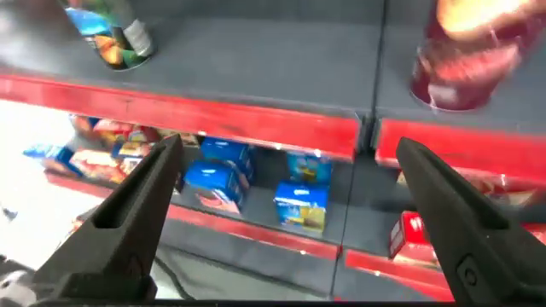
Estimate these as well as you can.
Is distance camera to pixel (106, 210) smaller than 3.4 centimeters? Nope.
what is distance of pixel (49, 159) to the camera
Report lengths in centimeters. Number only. 66.5
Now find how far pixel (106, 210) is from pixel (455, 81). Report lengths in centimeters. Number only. 23.1
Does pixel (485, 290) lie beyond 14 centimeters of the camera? Nope.
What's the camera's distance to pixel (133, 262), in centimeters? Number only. 8.0
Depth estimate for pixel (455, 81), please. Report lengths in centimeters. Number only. 20.3
